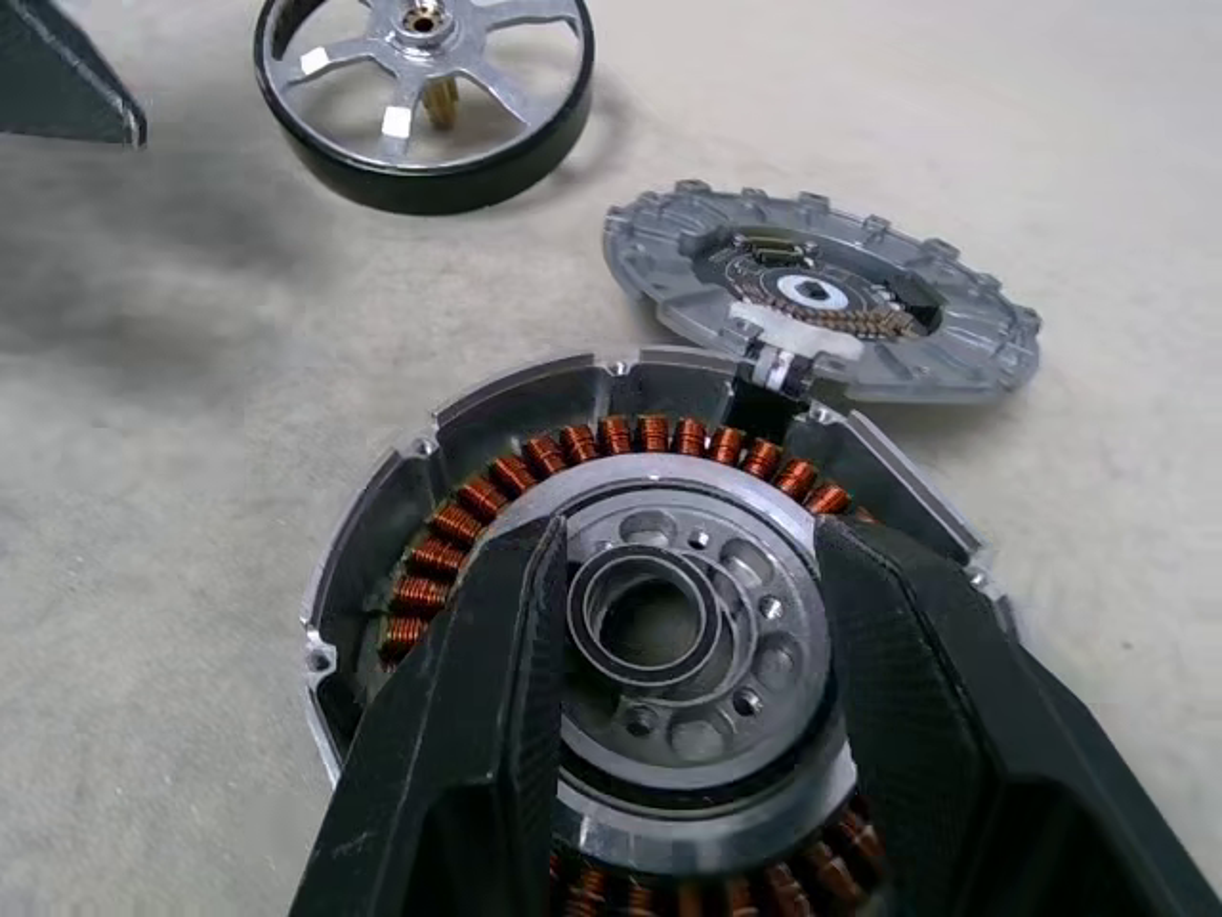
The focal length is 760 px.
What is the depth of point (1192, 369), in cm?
17.9
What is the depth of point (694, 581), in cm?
10.5
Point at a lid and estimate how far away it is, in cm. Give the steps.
Location: (812, 291)
Edges: (606, 222), (1029, 378)
Size in the image = sqrt((1029 - 606)**2 + (378 - 222)**2) = 451 px
Physical size ~ 8.8 cm
Distance from the camera = focal length * physical size / size in the image = 760 * 8.8 / 451 = 14.8 cm
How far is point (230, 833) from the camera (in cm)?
10.2
